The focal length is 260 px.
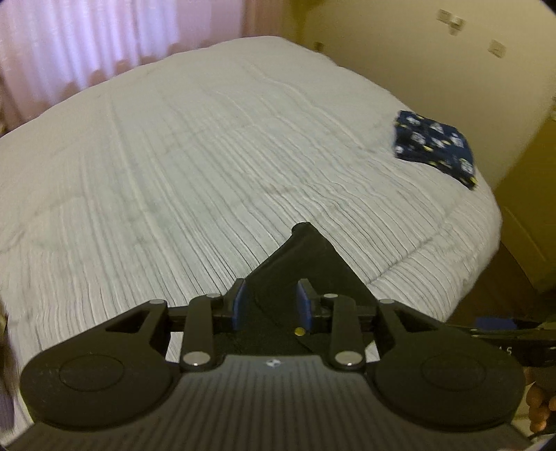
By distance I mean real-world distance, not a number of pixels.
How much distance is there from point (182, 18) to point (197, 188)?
157.1 centimetres

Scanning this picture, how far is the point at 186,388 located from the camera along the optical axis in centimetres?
5.2

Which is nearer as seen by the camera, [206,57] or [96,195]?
[96,195]

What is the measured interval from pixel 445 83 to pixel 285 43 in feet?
3.243

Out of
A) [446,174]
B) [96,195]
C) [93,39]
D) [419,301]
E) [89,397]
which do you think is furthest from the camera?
[93,39]

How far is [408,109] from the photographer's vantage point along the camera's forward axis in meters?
0.886

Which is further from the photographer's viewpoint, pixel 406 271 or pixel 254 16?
pixel 254 16

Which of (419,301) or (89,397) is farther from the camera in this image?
(419,301)

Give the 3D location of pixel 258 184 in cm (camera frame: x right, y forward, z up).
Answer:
(-3.3, 60.4, 9.4)

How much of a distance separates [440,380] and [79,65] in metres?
1.914

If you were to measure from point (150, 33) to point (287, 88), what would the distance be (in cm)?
122.2

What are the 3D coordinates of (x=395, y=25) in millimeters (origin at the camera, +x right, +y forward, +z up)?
(796, 1192, 1294)

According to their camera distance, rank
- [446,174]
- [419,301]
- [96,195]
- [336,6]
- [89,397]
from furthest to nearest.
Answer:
[336,6] > [446,174] > [96,195] > [419,301] > [89,397]

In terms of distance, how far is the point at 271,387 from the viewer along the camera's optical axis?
0.054 metres

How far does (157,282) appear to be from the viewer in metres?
0.456

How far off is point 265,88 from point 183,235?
2.095ft

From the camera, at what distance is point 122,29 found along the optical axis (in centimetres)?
109.4

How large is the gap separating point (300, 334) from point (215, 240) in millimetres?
248

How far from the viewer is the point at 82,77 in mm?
1142

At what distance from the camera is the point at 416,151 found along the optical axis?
0.674 meters

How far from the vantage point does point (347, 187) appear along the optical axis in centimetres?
61.4

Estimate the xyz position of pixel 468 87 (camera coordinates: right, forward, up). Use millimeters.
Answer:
(1142, 1052, 802)

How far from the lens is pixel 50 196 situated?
1.751 feet
